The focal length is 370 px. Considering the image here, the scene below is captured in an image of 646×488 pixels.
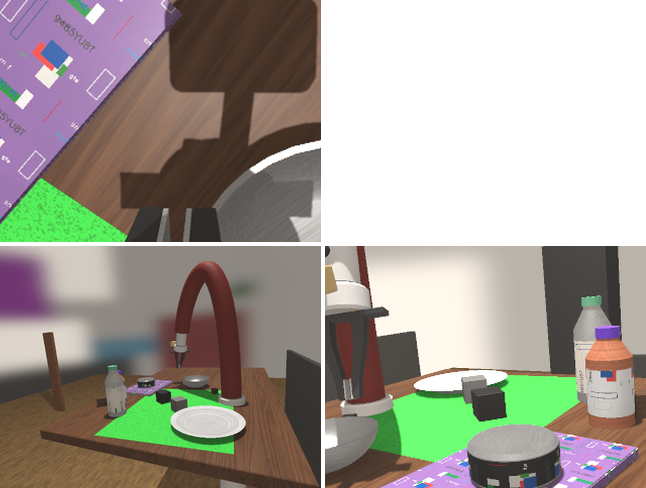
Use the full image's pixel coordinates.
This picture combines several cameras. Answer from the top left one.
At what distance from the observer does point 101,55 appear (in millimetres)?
182

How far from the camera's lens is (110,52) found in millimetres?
181

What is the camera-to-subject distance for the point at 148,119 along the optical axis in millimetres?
194

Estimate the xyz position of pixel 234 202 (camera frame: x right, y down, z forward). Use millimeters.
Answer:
(35, 38, 171)

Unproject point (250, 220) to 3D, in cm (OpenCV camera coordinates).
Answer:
(4.6, 5.0, 18.4)

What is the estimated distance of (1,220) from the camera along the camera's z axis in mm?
218

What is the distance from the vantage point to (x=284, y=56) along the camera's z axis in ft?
0.57

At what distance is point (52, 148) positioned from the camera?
195 millimetres

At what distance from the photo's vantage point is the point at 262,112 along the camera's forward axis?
0.595ft

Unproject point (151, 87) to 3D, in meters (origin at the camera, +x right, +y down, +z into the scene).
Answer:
(-0.004, -0.017, 0.191)

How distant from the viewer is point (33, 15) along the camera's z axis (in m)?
0.18

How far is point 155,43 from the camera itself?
0.18 m
